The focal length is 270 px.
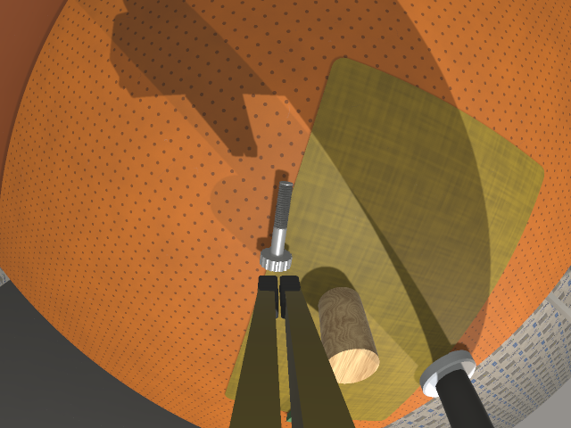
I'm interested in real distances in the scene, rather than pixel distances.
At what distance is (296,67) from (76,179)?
265 millimetres

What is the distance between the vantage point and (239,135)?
0.22 m

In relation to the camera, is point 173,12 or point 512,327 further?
point 512,327

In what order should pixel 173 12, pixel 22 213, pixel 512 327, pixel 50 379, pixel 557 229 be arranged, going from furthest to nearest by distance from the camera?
pixel 50 379 > pixel 512 327 > pixel 22 213 > pixel 557 229 > pixel 173 12

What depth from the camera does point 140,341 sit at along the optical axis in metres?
0.31

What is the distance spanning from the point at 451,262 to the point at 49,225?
49.7cm

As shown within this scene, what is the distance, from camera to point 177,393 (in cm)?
35.0

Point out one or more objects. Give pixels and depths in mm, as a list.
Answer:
- bolt (277,253): 233 mm
- cylinder (347,335): 196 mm

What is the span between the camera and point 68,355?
1.263 feet

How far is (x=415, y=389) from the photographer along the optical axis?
322 mm

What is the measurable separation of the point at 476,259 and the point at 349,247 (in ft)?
0.52

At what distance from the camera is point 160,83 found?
209 mm

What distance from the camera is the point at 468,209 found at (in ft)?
0.76

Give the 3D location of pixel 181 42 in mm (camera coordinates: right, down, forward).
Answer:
(-93, -156, 196)

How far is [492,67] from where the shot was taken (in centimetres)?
18.6

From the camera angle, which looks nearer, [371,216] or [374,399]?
[371,216]

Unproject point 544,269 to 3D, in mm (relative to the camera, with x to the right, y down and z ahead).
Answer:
(373, 79, 253)

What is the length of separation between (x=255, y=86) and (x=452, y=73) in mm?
184
